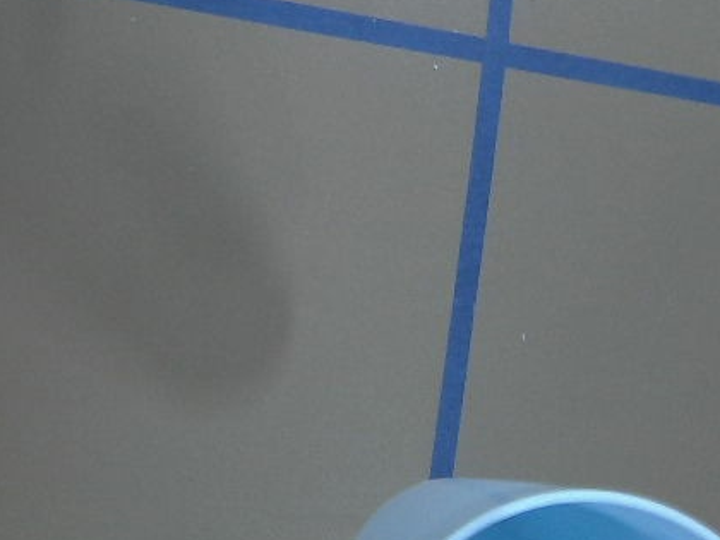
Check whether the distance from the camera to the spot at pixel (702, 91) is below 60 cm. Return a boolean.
true

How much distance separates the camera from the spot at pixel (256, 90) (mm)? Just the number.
286

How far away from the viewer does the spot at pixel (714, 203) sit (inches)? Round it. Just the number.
13

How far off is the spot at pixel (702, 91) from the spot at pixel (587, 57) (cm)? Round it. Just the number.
5

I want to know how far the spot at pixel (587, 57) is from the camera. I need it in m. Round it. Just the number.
0.32

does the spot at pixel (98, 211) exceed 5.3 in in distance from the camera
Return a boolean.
true

